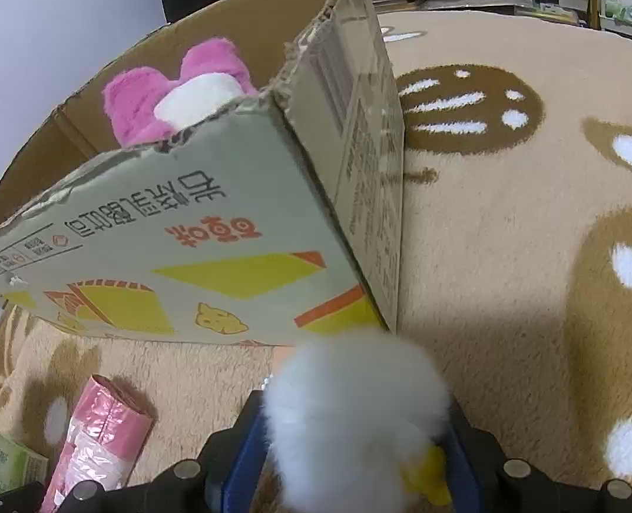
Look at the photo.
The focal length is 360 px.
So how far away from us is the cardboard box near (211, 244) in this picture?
91 millimetres

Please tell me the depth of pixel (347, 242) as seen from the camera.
86 millimetres

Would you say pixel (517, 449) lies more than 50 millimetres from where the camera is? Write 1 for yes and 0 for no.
1

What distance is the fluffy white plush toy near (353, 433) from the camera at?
79 millimetres

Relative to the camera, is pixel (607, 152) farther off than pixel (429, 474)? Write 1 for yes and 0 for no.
1

